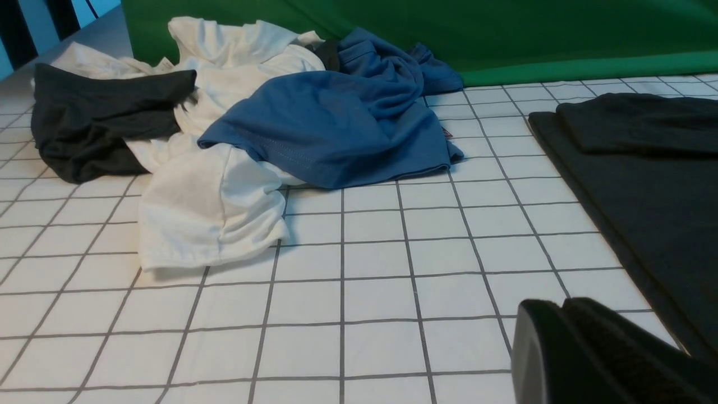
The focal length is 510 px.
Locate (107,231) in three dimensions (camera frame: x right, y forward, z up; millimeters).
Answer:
(-205, 414, -19)

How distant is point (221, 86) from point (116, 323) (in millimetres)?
277

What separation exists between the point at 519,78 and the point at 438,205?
27.9cm

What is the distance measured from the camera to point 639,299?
1.065 ft

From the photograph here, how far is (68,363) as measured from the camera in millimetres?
301

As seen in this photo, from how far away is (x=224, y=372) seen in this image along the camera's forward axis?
0.290 meters

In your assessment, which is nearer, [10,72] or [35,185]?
[35,185]

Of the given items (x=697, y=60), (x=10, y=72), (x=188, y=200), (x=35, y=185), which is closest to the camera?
(x=188, y=200)

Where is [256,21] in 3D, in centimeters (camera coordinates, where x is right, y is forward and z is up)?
(-12.3, 60.0, 22.0)

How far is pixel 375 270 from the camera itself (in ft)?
1.174

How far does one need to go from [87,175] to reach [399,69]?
1.106 feet

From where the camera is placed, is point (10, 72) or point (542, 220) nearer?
point (542, 220)

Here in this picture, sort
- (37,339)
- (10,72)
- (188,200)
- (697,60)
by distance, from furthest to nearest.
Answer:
(10,72)
(697,60)
(188,200)
(37,339)

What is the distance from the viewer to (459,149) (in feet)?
1.591

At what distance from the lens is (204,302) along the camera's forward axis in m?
0.338

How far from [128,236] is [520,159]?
0.354 metres

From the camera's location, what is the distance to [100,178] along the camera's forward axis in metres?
0.492

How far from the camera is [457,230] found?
1.289 ft

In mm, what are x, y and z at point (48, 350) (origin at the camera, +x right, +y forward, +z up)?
(-190, 310, -87)

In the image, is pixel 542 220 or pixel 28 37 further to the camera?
pixel 28 37

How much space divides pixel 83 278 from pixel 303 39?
1.171 feet

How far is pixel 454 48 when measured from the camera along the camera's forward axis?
612mm

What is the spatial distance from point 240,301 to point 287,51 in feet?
1.069
